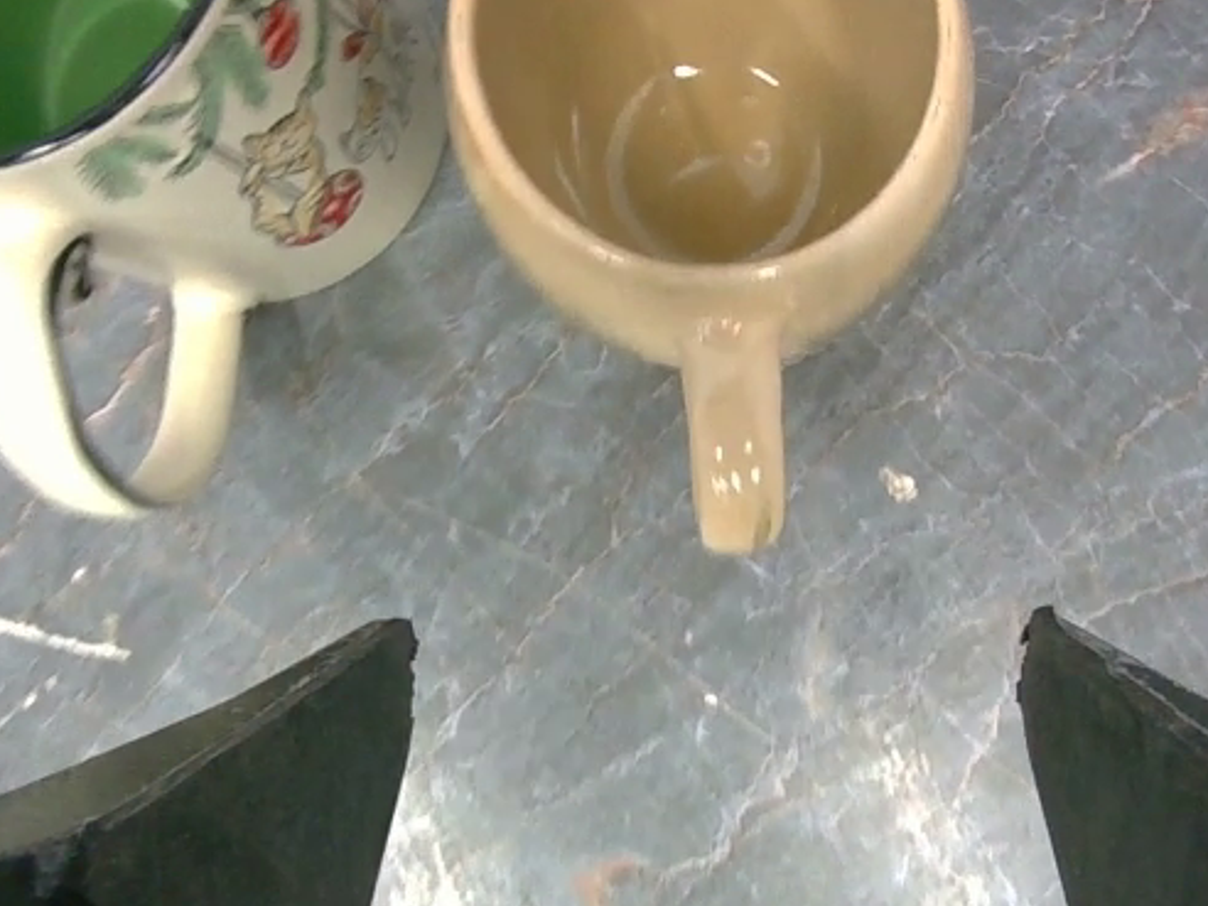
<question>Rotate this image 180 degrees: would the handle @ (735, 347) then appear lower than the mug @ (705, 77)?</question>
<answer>no</answer>
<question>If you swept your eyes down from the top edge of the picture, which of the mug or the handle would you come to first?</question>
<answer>the mug</answer>
